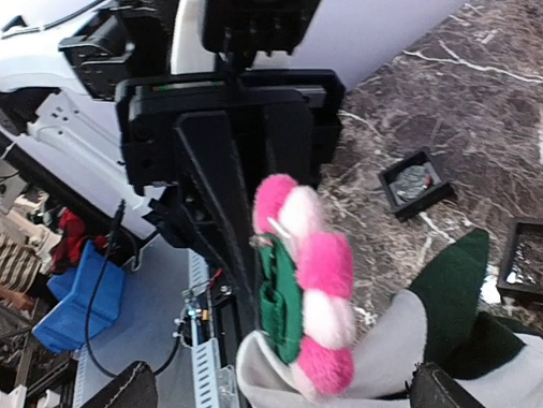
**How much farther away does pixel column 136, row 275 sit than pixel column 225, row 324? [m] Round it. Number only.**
0.25

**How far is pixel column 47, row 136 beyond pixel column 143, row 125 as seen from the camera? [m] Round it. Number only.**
0.25

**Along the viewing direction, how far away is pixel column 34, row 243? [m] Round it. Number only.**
1.14

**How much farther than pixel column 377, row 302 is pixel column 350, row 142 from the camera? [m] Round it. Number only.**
0.18

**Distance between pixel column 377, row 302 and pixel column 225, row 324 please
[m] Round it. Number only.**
0.21

